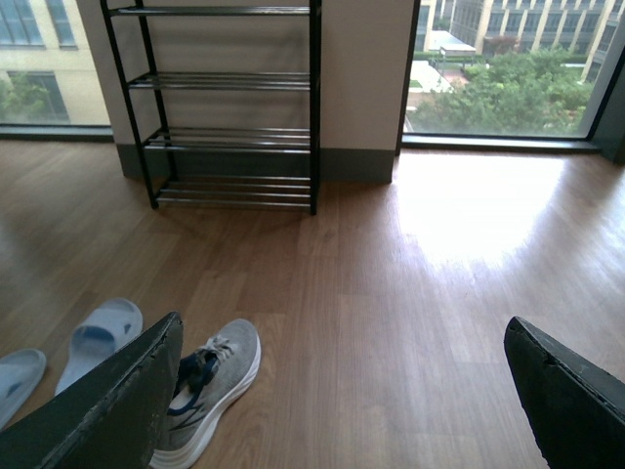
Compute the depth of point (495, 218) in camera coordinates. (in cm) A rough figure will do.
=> 113
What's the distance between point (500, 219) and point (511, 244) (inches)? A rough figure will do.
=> 5
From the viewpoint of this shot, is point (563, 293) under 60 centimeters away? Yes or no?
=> No.
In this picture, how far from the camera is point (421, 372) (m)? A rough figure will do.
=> 0.68
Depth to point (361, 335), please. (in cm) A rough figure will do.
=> 75
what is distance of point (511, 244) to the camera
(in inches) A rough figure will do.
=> 40
